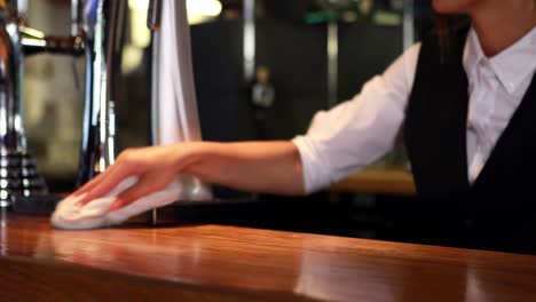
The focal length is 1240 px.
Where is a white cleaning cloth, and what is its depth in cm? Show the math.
Location: (118, 216)
Edge pixels: (50, 220), (196, 187)
Apparent size = sqrt((196 - 50)^2 + (220 - 187)^2) = 150 px
Physical size: about 19.0 cm
Distance from the camera = focal length * physical size / apparent size = 1240 * 19.0 / 150 = 157.1 cm
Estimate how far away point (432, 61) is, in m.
2.064
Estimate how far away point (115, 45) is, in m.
1.730
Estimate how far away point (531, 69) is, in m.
1.907
